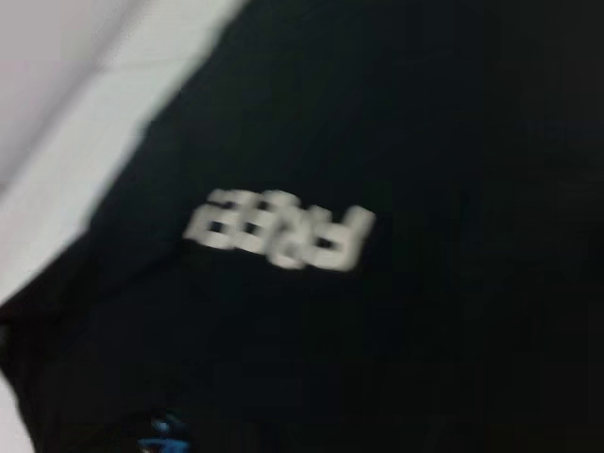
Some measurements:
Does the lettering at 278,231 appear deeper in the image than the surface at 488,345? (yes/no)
yes
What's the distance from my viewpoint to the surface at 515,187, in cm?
Roughly 31.6cm from the viewpoint.
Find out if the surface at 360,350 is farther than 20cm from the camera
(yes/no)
yes
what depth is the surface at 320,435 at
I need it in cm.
The depth is 31.3cm.
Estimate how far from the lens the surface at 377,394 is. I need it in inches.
12.0in.
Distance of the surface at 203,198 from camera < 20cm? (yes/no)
no
